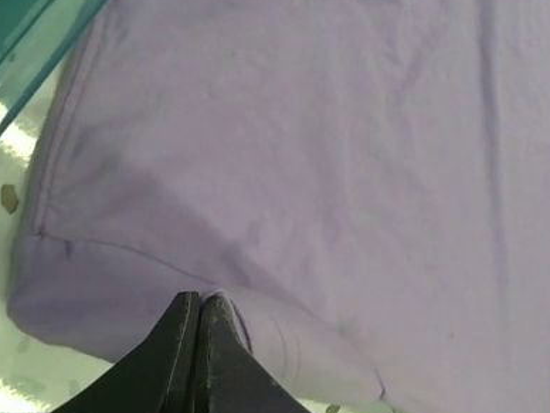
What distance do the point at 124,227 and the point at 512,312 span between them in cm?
43.9

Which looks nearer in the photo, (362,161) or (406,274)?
(362,161)

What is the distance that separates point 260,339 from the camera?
1.098 ft

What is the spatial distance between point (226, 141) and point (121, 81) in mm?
72

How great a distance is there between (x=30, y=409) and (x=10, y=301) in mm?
57

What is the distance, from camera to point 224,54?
316 millimetres

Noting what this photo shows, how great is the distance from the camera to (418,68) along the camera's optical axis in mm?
433

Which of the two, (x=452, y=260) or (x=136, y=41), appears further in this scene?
(x=452, y=260)

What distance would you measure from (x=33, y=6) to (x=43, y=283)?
0.131 metres

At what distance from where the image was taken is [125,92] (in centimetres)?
27.8

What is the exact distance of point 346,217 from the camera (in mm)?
396

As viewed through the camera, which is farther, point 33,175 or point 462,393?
point 462,393

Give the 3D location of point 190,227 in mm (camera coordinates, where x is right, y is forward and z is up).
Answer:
(-48, 310, -12)

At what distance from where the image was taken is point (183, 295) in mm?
137

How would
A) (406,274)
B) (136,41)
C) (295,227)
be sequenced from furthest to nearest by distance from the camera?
(406,274) → (295,227) → (136,41)

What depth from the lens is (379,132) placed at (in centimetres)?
41.0

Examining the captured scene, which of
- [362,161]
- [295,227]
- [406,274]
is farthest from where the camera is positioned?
[406,274]

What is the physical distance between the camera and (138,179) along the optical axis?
0.942ft

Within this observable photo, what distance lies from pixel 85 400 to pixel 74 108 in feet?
0.694

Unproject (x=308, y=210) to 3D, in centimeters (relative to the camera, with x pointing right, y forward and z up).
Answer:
(2.1, 37.1, -0.3)

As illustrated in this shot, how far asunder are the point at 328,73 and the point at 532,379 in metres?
0.443

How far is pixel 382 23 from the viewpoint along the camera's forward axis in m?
0.400

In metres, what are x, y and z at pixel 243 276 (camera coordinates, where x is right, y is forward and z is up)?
(-0.020, 0.339, -0.043)
